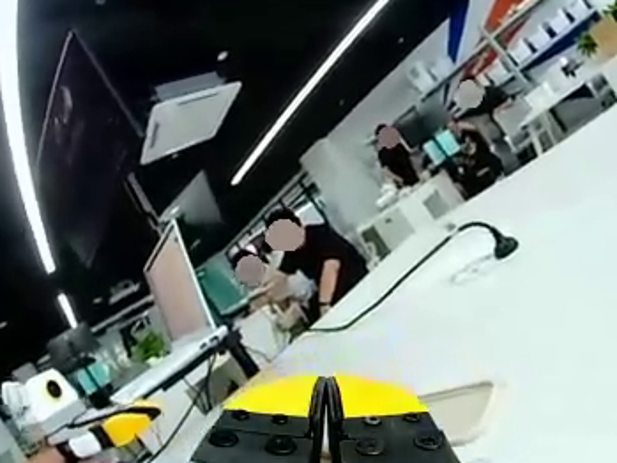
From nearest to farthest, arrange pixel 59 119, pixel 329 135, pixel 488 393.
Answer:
pixel 488 393
pixel 59 119
pixel 329 135

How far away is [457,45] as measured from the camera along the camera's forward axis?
14.132 feet

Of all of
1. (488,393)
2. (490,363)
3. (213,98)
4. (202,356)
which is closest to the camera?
(488,393)

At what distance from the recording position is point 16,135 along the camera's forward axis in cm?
188.9

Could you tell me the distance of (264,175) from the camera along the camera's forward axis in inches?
216.43

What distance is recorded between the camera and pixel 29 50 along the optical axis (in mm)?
1817

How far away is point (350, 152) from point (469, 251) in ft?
15.886

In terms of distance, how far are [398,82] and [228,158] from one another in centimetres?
259.3

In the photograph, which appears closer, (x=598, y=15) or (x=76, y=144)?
(x=76, y=144)

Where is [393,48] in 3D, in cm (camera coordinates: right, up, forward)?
(115.8, 252.4, 462.3)

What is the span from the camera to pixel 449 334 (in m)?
0.354

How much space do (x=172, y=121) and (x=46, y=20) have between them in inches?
61.64

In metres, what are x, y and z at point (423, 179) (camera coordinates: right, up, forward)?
(1.366, 0.614, 4.269)

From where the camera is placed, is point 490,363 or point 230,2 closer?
point 490,363

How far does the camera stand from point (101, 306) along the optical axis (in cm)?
530.6

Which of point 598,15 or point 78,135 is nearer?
point 78,135

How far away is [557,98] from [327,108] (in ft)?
11.286

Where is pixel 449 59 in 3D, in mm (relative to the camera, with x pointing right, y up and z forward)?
(1919, 2339, 4438)

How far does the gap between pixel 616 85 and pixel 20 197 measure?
4607mm

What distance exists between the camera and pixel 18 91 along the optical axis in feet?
5.273

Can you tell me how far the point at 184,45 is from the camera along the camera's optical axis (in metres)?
2.815

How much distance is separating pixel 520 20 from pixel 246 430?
5.196 meters

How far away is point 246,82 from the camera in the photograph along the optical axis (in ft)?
12.481
